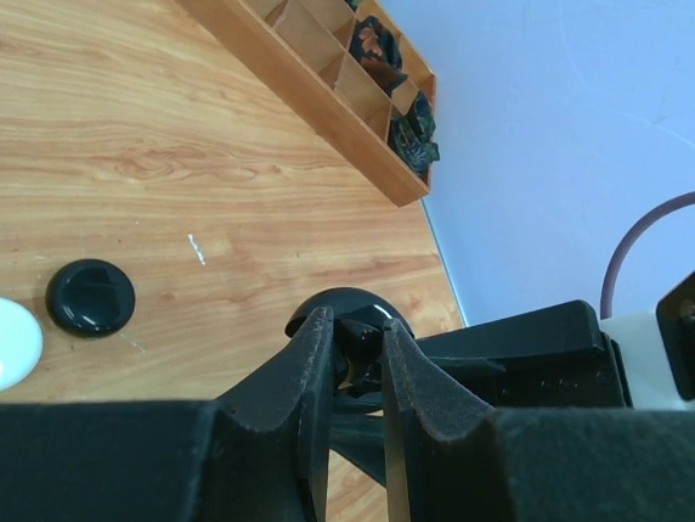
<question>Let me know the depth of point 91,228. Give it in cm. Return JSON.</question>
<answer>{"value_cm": 31.5}</answer>
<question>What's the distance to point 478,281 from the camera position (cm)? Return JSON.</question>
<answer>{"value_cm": 73.2}</answer>
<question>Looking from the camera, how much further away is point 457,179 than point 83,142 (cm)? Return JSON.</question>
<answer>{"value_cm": 40.6}</answer>
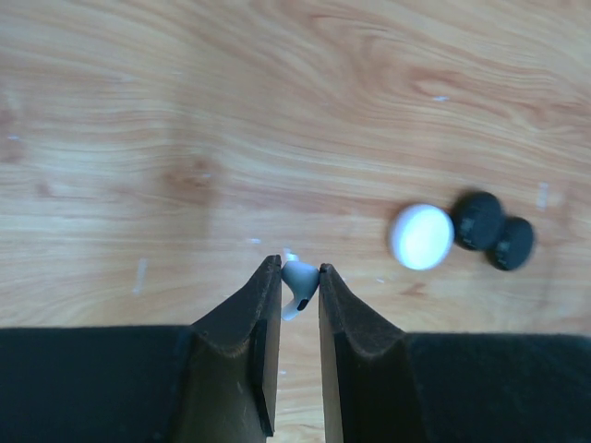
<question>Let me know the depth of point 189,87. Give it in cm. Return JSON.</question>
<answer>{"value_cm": 19.5}</answer>
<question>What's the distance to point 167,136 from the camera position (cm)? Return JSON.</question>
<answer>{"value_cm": 19.6}</answer>
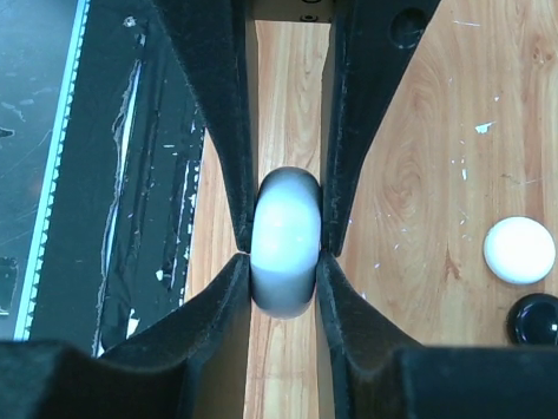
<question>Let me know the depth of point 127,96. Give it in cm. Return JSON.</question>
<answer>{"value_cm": 39.2}</answer>
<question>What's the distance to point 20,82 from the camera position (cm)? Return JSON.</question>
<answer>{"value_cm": 40.4}</answer>
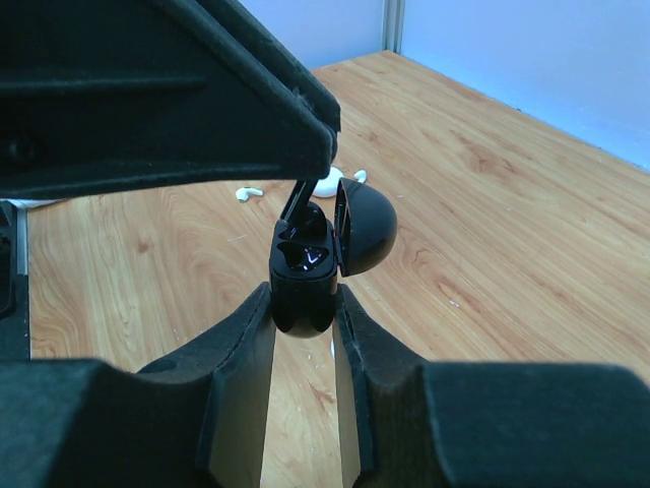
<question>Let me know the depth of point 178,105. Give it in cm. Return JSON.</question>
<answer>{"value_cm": 8.8}</answer>
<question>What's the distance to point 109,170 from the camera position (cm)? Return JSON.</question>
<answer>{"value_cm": 9.2}</answer>
